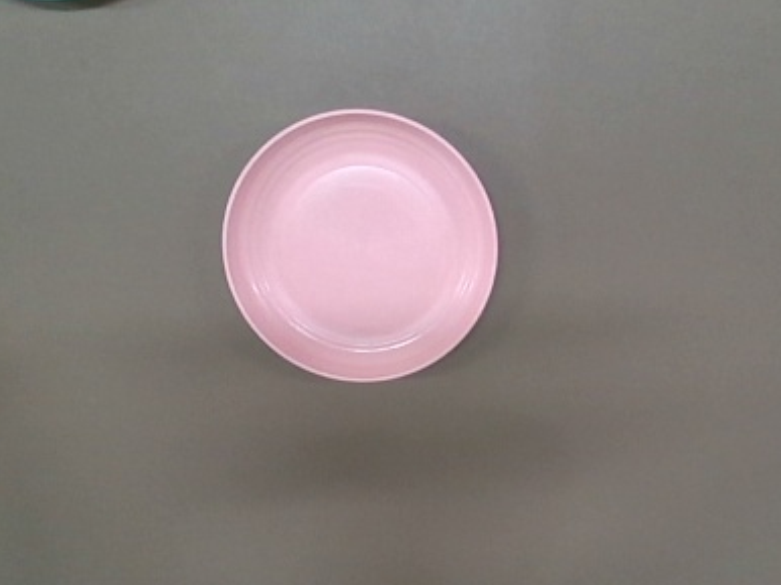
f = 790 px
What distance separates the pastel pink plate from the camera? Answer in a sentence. It's about 58.9 centimetres away.
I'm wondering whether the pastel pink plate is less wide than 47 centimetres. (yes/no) yes
